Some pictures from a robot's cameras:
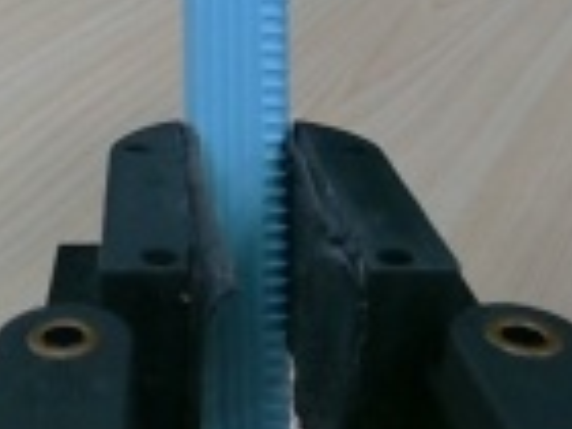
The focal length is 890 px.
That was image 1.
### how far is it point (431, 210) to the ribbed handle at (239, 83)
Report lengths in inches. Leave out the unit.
8.5

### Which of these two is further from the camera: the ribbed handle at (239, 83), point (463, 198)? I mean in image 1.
point (463, 198)

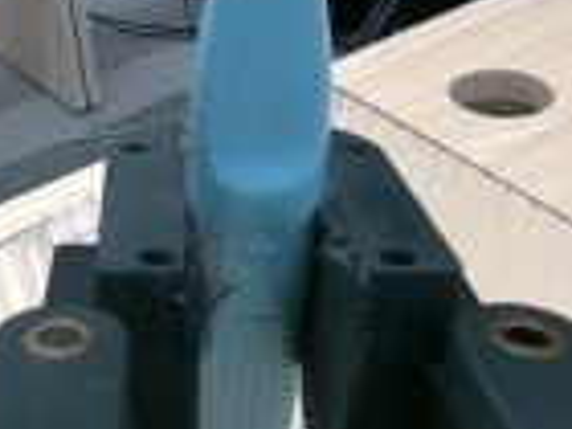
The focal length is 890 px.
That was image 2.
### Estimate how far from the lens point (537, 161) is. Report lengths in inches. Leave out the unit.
16.0

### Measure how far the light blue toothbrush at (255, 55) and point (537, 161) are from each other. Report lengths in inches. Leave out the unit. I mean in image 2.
13.6

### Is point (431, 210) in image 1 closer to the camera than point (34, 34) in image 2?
yes

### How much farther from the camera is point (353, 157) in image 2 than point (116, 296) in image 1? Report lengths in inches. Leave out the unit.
0.9

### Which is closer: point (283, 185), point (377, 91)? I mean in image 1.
point (283, 185)

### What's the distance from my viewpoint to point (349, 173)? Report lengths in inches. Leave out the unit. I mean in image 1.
3.6

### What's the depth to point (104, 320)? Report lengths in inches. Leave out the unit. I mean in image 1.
2.8

